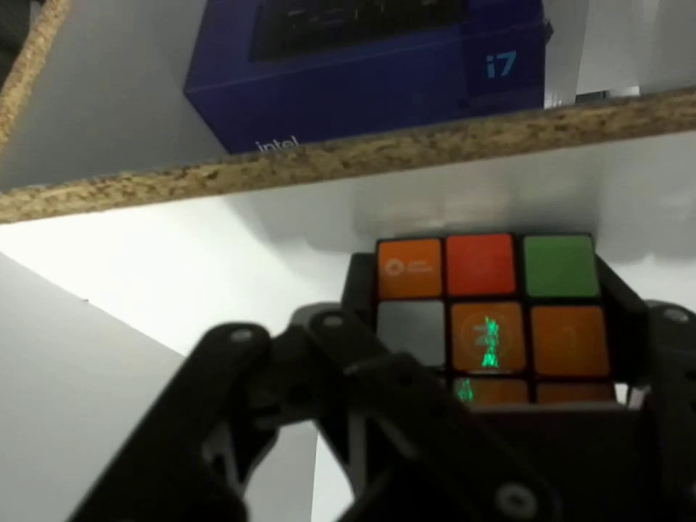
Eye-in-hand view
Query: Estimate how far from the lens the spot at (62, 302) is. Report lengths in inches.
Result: approx. 7.8 in
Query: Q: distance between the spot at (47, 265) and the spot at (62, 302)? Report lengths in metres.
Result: approx. 0.018 m
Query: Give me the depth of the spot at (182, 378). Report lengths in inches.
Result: approx. 4.0 in
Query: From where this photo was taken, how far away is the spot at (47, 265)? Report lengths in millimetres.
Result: approx. 186 mm
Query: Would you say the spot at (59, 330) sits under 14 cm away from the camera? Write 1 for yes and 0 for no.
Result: 0
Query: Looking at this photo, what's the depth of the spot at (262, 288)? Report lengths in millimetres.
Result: approx. 188 mm
